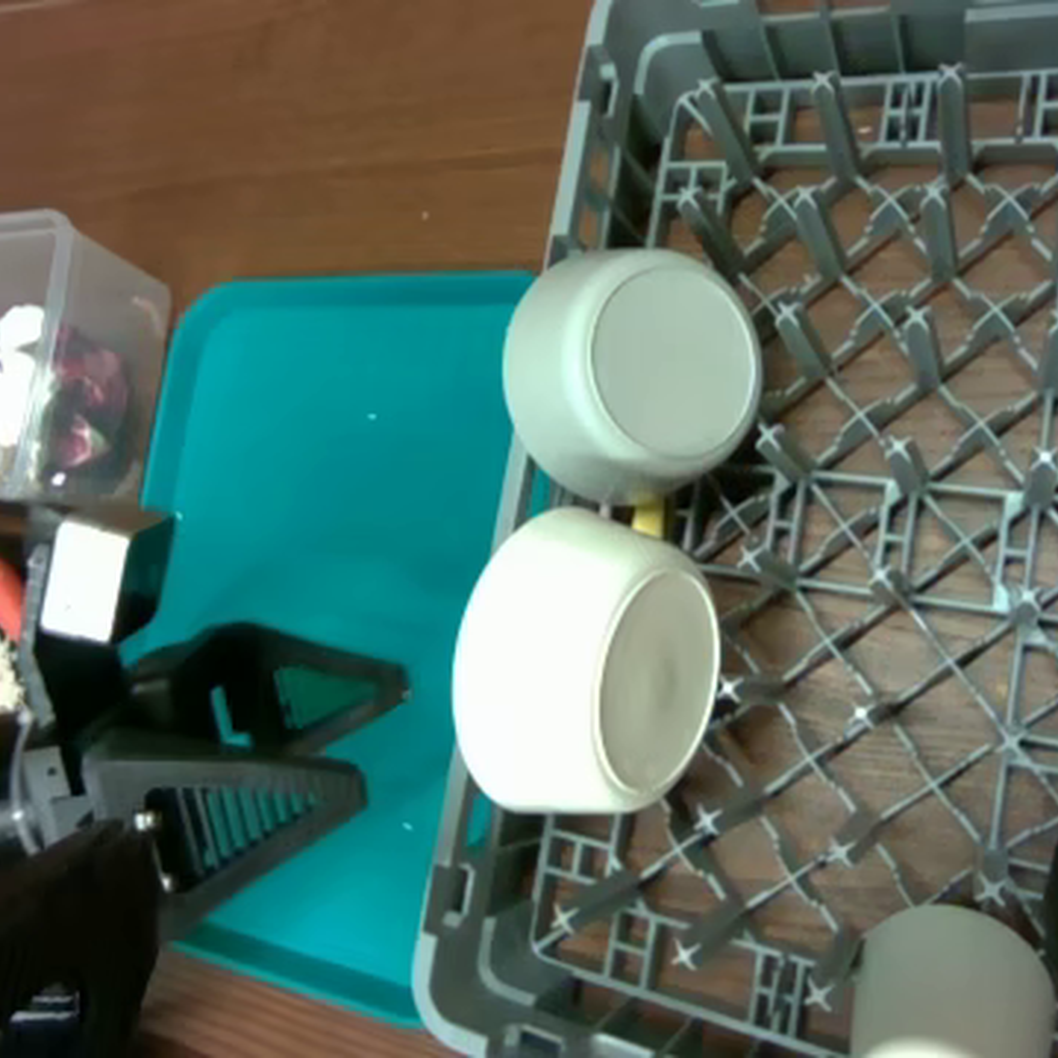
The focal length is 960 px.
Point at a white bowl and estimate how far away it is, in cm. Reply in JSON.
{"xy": [586, 665], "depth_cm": 34.1}
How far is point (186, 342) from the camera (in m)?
0.639
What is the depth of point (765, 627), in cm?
45.9
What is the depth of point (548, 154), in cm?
57.2
